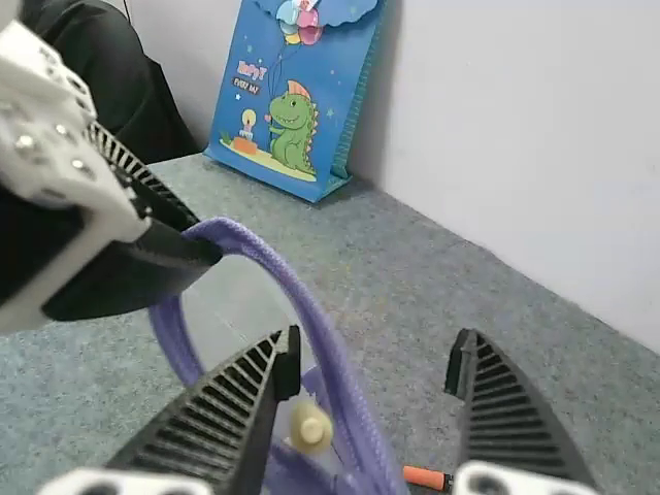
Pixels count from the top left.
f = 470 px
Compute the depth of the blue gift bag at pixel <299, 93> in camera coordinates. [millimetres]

Approximately 574 mm.

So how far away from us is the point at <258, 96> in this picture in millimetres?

Approximately 600 mm.

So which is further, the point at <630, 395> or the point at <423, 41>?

The point at <423, 41>.

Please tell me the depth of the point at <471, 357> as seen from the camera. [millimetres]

Approximately 111 mm.

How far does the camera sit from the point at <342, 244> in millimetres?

Approximately 494 mm.

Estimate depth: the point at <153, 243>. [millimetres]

Approximately 138 mm.

